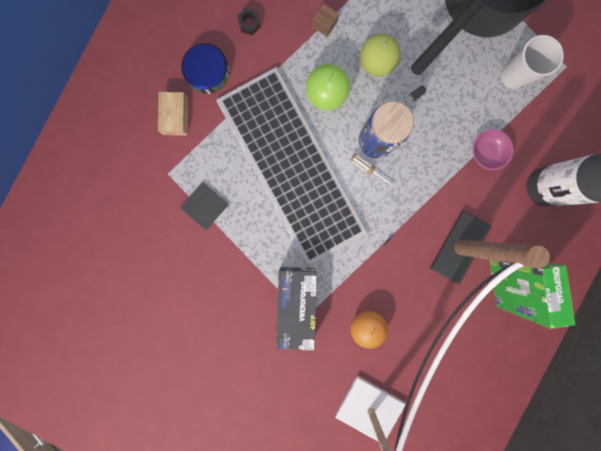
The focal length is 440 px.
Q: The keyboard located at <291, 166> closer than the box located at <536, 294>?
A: No.
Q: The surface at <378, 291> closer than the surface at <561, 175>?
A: No.
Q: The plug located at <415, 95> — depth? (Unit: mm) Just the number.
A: 824
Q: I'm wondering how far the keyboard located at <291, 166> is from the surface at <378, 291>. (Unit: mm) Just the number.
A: 288
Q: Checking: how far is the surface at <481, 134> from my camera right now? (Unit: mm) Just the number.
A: 814
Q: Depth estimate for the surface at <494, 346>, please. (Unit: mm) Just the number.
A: 836
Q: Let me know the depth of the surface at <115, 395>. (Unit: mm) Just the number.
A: 833
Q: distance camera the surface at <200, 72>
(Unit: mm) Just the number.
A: 800
